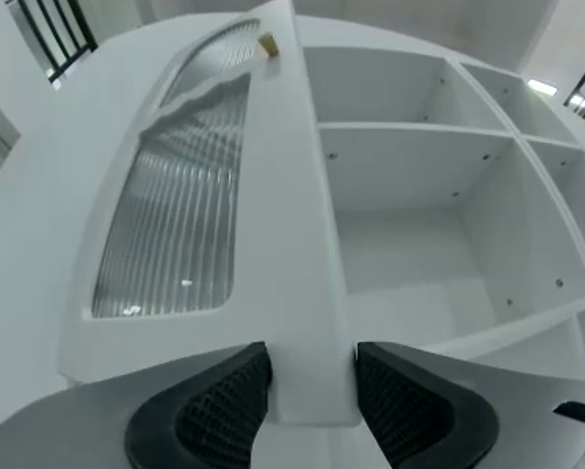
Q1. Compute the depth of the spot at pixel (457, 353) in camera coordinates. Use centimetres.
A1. About 18.4 cm.

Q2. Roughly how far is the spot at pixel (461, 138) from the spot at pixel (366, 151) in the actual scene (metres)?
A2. About 0.173 m.

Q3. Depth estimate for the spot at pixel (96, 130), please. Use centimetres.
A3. Estimated at 72.0 cm.

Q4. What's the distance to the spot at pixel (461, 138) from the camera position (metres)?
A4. 0.330 m.

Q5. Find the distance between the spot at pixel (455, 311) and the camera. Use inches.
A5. I'd estimate 16.2 in.

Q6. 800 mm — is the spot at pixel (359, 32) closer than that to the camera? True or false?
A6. False

